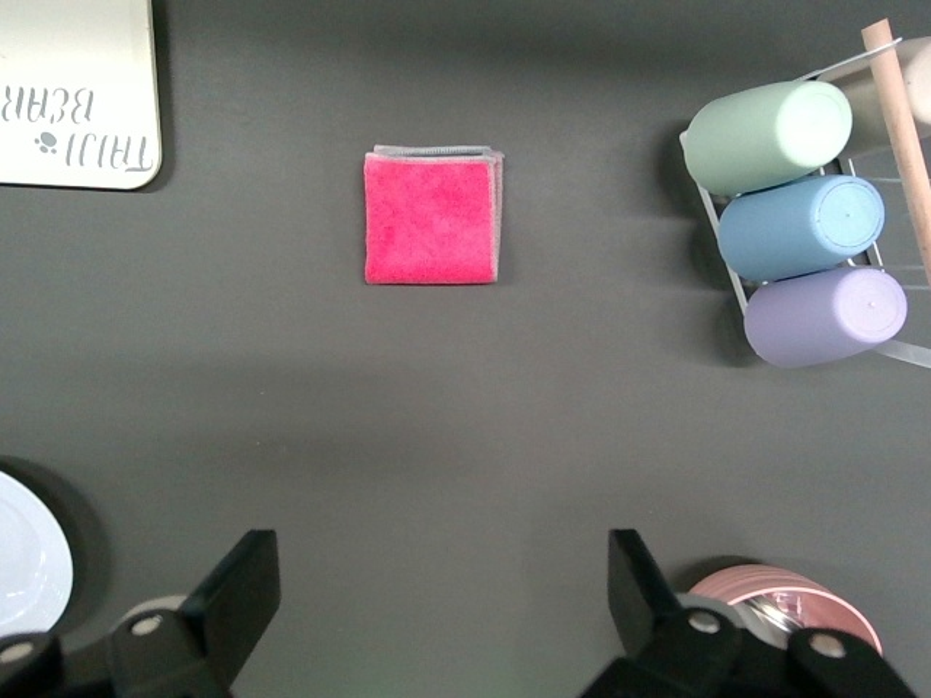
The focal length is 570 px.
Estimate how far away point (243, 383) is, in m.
0.555
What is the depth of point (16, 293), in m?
0.538
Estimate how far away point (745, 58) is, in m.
0.488
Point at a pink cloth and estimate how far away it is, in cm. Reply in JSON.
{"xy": [432, 217], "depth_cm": 49.9}
